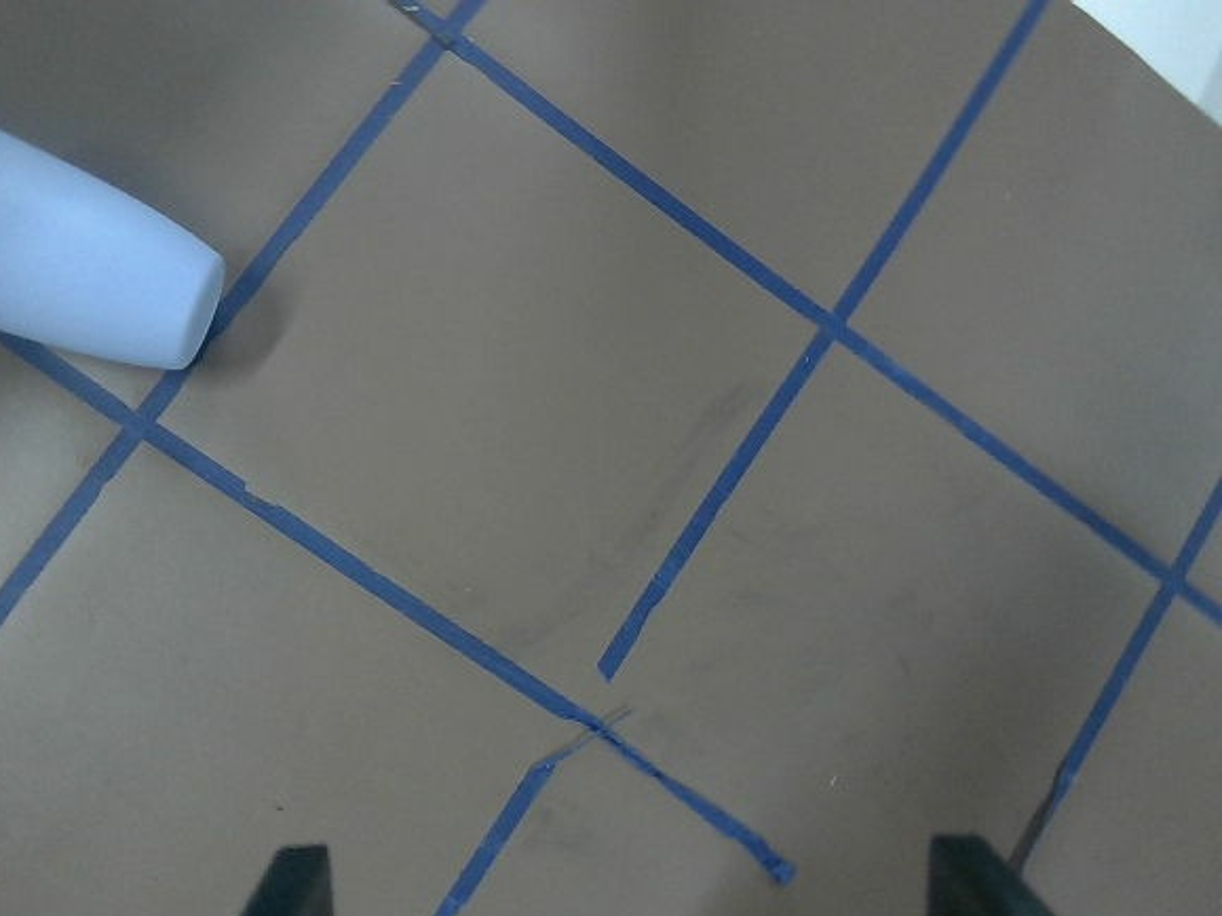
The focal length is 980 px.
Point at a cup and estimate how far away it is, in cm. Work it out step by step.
Pixel: (20, 243)
Edges: (34, 339), (88, 176)
Size in pixels = sqrt((88 - 34)^2 + (339 - 176)^2) = 172 px
True size ≈ 6.9 cm
Distance = focal length * true size / size in pixels = 980 * 6.9 / 172 = 39.3 cm
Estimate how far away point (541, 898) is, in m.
0.466
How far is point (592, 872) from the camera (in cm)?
47.1
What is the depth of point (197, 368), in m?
0.453
